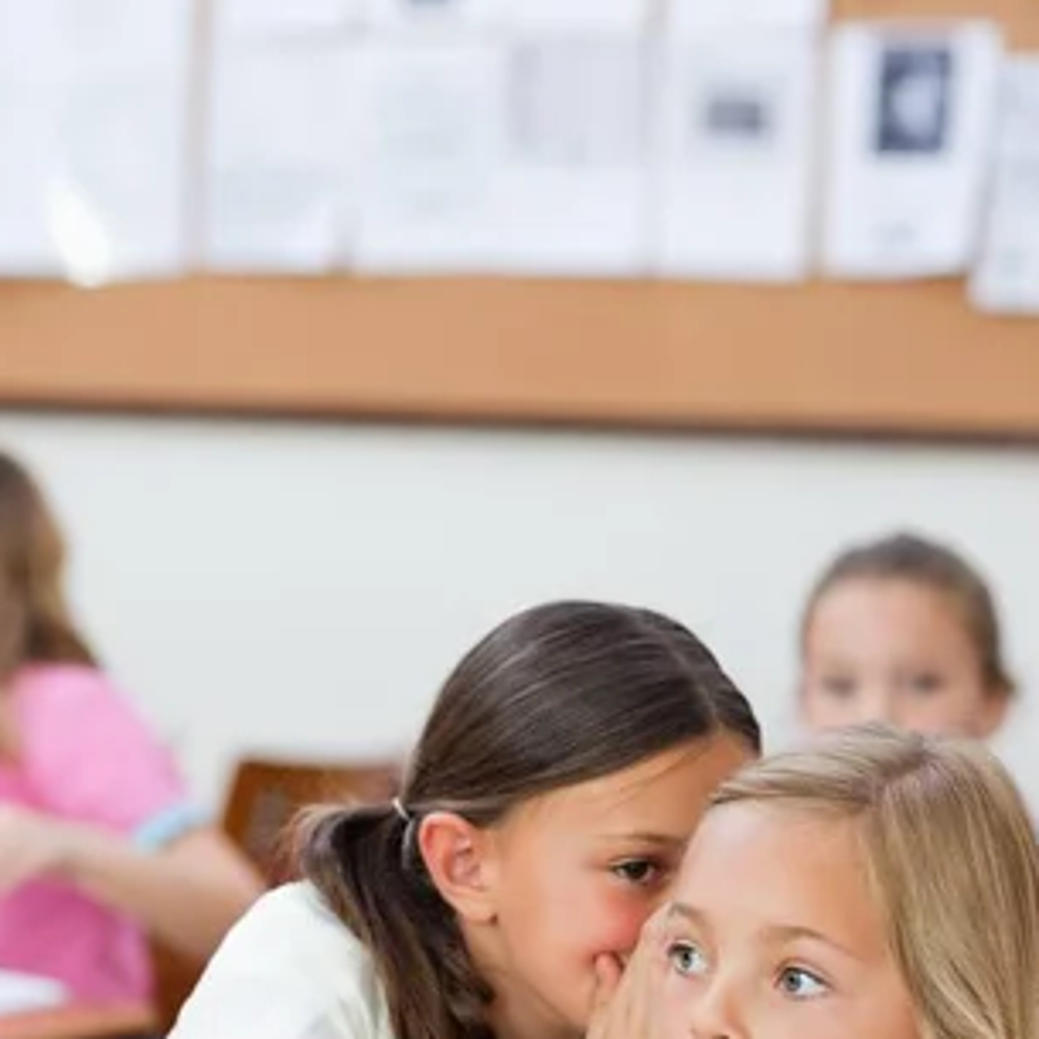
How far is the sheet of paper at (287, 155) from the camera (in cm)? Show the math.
Opposite edges: (280, 39), (275, 272)
True span ≈ 31.9 cm
Apparent span = √((280 - 275)² + (272 - 39)²) = 233 px
Focal length ≈ 3430 px
Depth = focal length · true span / apparent span = 3430 · 31.9 / 233 = 469.6 cm
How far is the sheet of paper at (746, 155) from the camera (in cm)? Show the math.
Opposite edges: (748, 32), (740, 280)
True span ≈ 32.3 cm
Apparent span = √((748 - 740)² + (280 - 32)²) = 248 px
Depth = focal length · true span / apparent span = 3430 · 32.3 / 248 = 446.7 cm
